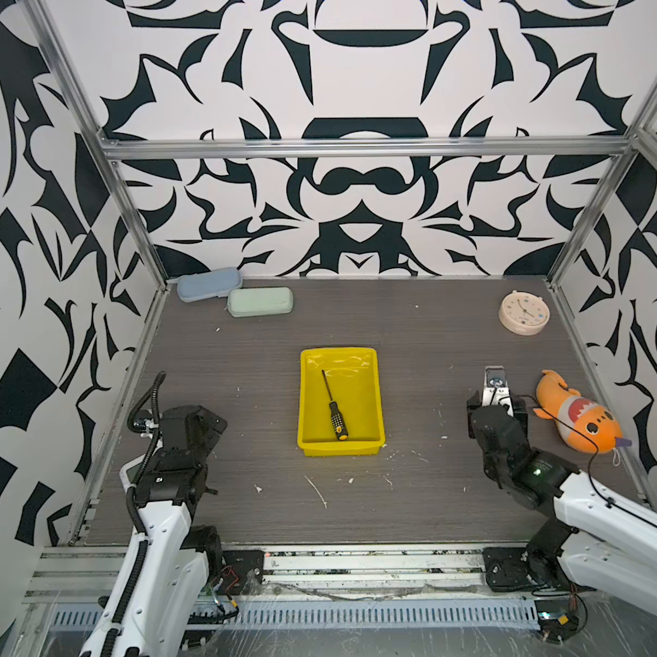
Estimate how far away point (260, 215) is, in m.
1.118
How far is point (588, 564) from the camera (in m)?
0.601
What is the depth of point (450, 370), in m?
1.039
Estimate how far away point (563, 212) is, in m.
1.119
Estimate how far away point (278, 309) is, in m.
1.139
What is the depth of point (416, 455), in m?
0.901
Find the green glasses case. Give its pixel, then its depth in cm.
(268, 300), 114.5 cm
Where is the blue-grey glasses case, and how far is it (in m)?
(190, 287), 1.183 m
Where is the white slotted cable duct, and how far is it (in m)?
(448, 614), 0.714 m
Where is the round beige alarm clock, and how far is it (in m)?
(521, 313), 1.124 m
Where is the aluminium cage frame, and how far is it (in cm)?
(623, 146), 94.4 cm
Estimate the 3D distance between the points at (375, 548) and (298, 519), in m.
0.158
